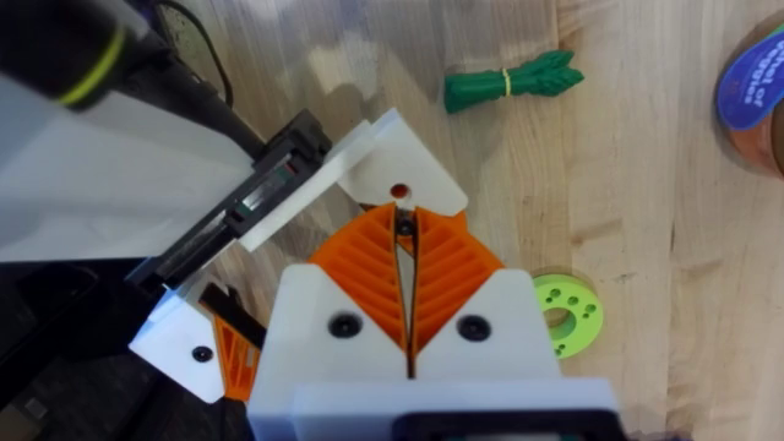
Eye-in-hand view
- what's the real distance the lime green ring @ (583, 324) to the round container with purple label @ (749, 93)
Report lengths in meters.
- 0.222 m
